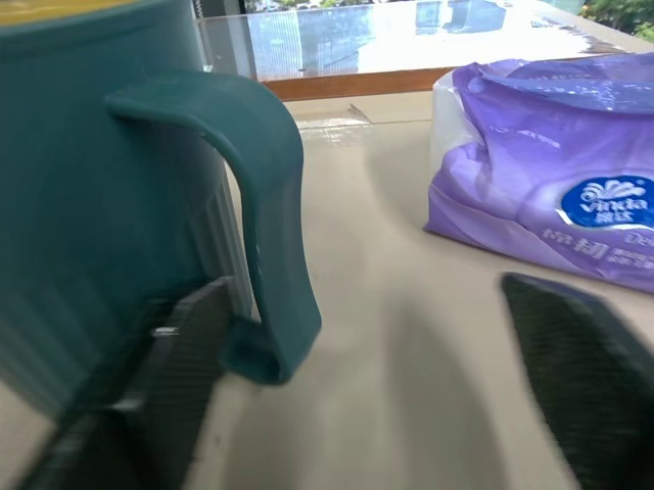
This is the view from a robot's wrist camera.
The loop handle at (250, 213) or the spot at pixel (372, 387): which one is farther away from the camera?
spot at pixel (372, 387)
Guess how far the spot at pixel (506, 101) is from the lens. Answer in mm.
150
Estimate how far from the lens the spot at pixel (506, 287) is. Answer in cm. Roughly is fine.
10
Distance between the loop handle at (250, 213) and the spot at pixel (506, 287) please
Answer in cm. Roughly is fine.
6
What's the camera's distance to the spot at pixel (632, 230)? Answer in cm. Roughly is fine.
12
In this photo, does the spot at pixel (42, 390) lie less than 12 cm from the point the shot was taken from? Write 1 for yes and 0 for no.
1
